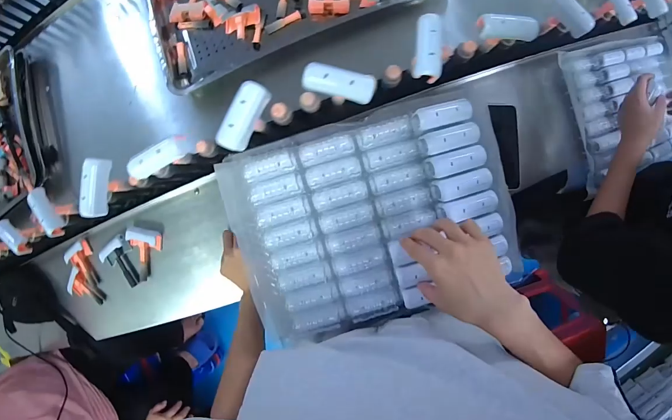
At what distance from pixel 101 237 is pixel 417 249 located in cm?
64.3

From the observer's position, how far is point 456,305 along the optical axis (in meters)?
0.369

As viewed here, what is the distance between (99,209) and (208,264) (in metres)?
0.289

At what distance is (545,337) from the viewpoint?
0.339m

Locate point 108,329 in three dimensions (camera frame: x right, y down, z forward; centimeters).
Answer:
(-54.2, 29.5, 70.0)

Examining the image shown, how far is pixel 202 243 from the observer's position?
66.3cm

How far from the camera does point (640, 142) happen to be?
409 mm

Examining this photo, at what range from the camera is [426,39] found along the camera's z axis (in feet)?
1.184

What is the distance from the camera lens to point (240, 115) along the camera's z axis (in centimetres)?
37.0

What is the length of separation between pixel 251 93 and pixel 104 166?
0.755 ft

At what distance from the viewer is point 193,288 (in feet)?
2.200

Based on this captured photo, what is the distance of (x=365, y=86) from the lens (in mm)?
367

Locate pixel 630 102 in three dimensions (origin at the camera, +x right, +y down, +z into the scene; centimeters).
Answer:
(46.8, -16.0, 41.0)

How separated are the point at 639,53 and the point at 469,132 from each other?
554 mm

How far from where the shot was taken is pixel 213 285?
66.6 cm

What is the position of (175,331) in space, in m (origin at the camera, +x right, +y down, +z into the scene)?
(-0.589, 0.456, 1.183)

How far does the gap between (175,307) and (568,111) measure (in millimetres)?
902

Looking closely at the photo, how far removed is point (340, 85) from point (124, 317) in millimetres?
690

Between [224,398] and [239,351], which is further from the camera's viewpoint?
[239,351]
